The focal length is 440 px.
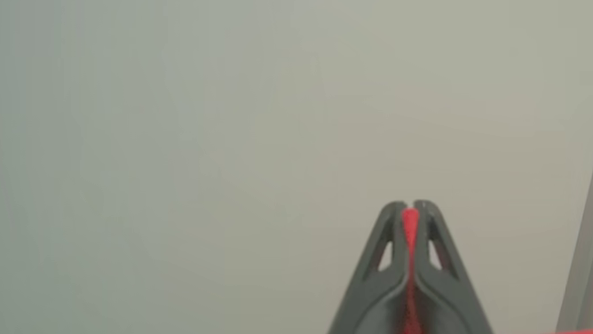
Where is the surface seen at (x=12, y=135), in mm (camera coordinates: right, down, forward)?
(-214, -23, 382)

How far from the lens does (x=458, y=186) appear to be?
1.307ft

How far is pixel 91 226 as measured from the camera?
39.6 centimetres

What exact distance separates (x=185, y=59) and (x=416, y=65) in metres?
0.192

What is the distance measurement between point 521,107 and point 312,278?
0.260 meters

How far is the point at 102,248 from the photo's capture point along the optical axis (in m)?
0.400

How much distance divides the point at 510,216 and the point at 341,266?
0.592ft

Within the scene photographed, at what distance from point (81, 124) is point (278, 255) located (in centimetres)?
18.9

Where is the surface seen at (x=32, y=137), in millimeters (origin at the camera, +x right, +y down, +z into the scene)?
(-201, -22, 383)

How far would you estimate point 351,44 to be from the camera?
0.374m

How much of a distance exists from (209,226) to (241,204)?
33 millimetres

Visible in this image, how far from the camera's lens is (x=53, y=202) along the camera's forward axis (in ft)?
1.285

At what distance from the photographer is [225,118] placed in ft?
1.257

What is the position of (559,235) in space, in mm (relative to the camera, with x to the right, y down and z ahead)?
(279, 73, 412)

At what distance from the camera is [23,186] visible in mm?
389

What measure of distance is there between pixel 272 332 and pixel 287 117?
204 millimetres

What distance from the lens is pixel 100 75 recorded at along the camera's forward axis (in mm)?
376

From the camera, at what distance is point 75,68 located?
374 mm
